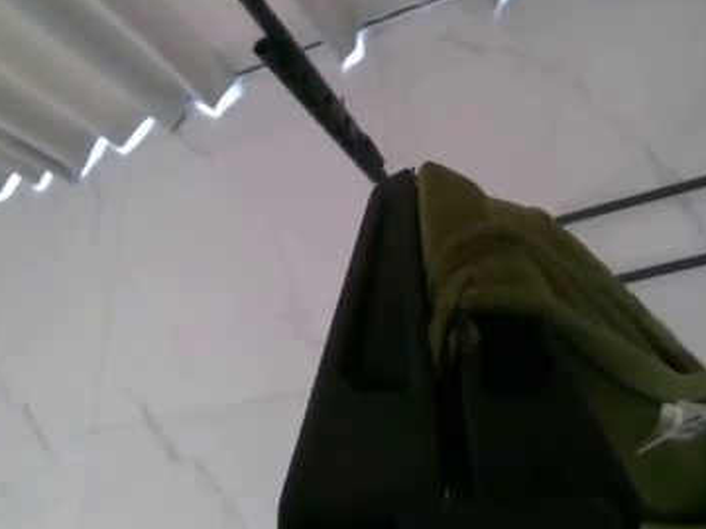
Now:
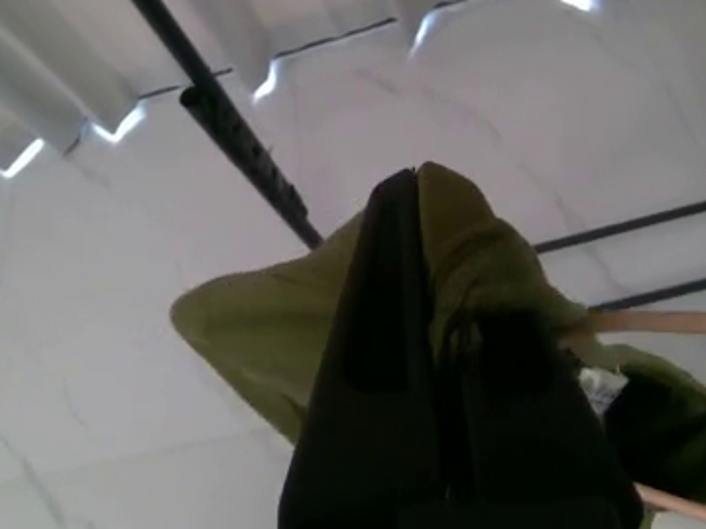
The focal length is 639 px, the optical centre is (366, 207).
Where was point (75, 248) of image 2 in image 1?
[183, 216]
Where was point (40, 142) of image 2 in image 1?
[151, 120]
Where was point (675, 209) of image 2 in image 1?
out of view
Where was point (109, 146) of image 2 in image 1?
[210, 121]
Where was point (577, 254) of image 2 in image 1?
[667, 207]
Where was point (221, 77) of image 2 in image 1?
[310, 51]
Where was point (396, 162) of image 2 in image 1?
[481, 122]
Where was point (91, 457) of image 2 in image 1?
[200, 403]
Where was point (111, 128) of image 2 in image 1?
[211, 104]
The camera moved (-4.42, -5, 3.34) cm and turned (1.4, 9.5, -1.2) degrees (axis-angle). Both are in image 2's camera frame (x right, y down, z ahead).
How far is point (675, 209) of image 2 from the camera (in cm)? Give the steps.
Match in image 1: out of view, so can't triangulate
Estimated depth: about 118.8 cm
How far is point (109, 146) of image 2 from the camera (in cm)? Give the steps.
Match in image 1: (210, 121)
Lens distortion: small
Without the rotation = (210, 121) rotated by (-1.4, -9.5, 1.2) degrees = (94, 128)
Disparity in y = 128 - 146 = -18 px
Pixels from centre = 128 - 207 = -79 px
Depth = (focal length * move down - pixels from centre * move ahead) / disparity = (639 * (-5) - (-79) * 3.34) / (-18) = (-3195 - (-263.86)) / (-18) = -2931.14 / (-18) = 162.8 cm
